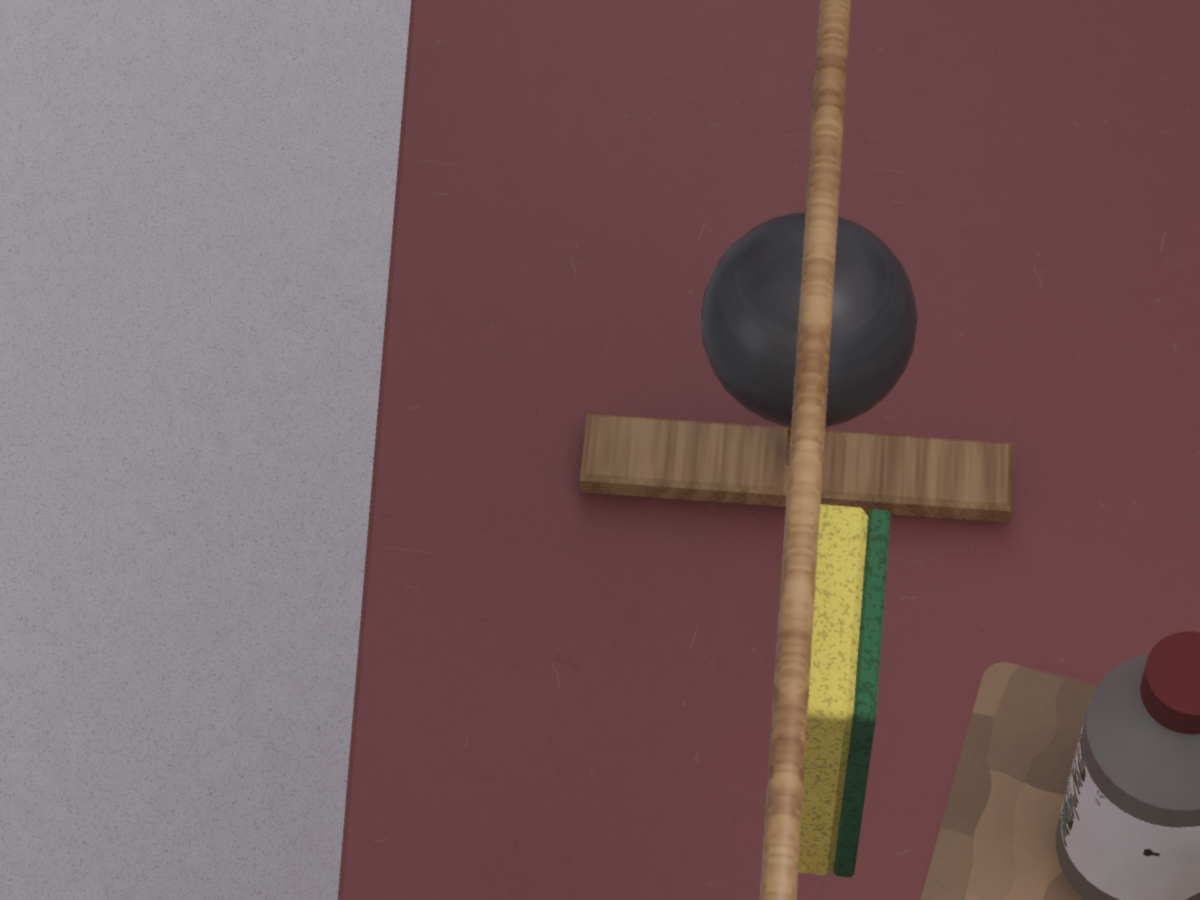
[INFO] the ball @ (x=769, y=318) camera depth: 93 cm
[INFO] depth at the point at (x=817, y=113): 91 cm
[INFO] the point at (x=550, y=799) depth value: 110 cm
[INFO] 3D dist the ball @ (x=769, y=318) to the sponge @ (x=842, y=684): 15 cm
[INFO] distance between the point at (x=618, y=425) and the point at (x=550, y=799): 15 cm
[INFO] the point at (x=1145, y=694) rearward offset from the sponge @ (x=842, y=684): 16 cm
